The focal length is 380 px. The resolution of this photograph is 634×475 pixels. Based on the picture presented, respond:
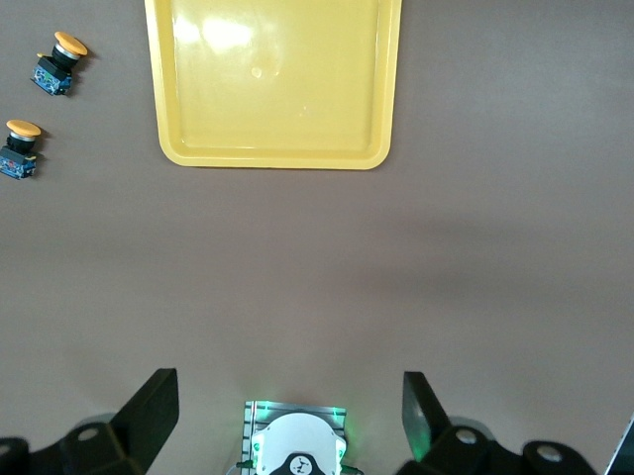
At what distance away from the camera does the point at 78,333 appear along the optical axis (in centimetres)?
67.9

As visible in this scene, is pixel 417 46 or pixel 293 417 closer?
pixel 417 46

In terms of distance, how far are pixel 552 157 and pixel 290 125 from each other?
407 millimetres

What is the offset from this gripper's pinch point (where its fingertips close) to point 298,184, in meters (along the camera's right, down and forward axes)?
(-0.022, -0.145, 0.435)

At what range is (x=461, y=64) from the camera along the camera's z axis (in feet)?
1.79

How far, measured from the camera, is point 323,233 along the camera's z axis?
2.049 feet

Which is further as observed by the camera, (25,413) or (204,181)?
(25,413)

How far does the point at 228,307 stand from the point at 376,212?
302 mm

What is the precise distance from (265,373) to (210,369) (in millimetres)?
103

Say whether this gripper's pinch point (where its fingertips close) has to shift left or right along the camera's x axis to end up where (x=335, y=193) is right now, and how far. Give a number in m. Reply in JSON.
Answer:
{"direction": "right", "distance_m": 0.036}

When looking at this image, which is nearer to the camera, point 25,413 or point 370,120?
point 370,120

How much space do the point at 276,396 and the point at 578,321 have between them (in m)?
0.57

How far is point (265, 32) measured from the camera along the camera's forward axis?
52.9 cm

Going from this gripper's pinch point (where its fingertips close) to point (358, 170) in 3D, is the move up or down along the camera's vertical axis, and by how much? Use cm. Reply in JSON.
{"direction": "up", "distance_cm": 16.5}

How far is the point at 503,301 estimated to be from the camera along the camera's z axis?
0.67 metres

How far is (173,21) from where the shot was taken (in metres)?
0.52

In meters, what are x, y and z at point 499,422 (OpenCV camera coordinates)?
(0.358, 0.364, 0.755)

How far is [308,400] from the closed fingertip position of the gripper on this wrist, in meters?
0.62

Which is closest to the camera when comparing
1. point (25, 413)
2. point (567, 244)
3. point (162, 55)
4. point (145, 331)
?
point (162, 55)

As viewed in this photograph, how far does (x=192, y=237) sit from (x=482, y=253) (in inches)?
18.95

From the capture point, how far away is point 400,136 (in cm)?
57.7

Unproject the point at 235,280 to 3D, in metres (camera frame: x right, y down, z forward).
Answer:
(-0.143, 0.070, 0.650)

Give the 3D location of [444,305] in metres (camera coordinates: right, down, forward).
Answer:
(0.218, 0.116, 0.670)

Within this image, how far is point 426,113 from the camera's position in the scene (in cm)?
56.7

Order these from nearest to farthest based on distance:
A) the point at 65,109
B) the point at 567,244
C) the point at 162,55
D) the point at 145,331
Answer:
the point at 162,55 < the point at 65,109 < the point at 567,244 < the point at 145,331

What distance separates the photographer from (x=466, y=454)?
3.82 inches

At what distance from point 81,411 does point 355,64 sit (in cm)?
79.7
